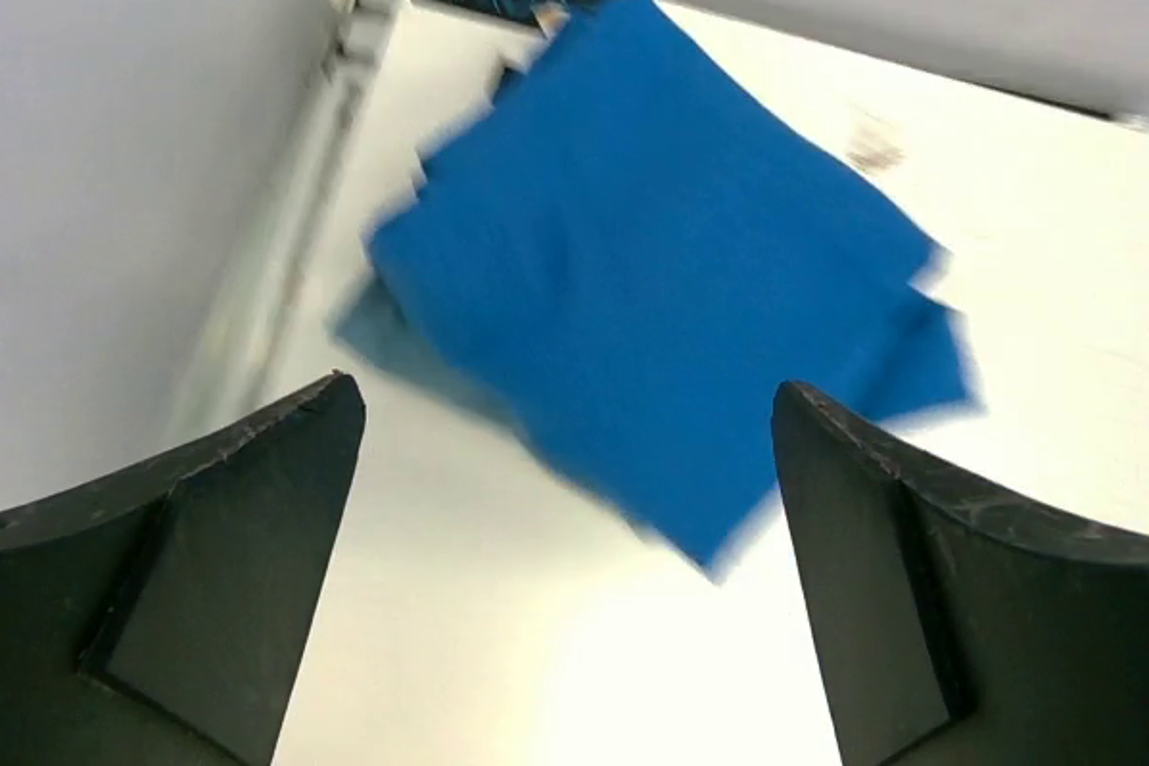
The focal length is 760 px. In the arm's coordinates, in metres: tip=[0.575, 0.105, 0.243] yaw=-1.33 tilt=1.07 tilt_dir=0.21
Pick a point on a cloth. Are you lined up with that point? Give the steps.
Cloth: at (628, 248)
Going straight down, the gripper lands at: (564, 427)
Offset right in the image ≈ 0.026 m
Offset up in the image ≈ 0.072 m
Image right, in the arm's axes = (cos(yaw), sin(yaw)) = (cos(-1.33), sin(-1.33)) = (0.238, -0.971)
Image up, in the arm's axes = (-sin(yaw), cos(yaw)) = (0.971, 0.238)
Move = offset right × image right + offset up × image up = 0.026 × (0.238, -0.971) + 0.072 × (0.971, 0.238) = (0.076, -0.008) m
New position = tip + move = (0.575, 0.105) + (0.076, -0.008) = (0.651, 0.097) m
Distance to move = √(0.076² + (-0.008)²) = 0.076 m
Lined up (within 0.02 m)? 0.076 ≥ 0.02, so no
